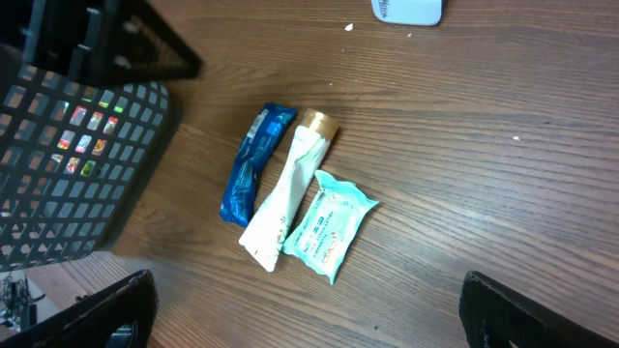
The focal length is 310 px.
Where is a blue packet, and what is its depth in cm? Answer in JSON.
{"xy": [276, 116], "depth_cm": 45.1}
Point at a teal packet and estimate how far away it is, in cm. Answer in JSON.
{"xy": [319, 241], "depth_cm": 38.0}
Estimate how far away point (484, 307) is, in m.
0.082
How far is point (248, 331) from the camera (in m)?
0.432
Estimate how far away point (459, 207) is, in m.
0.349
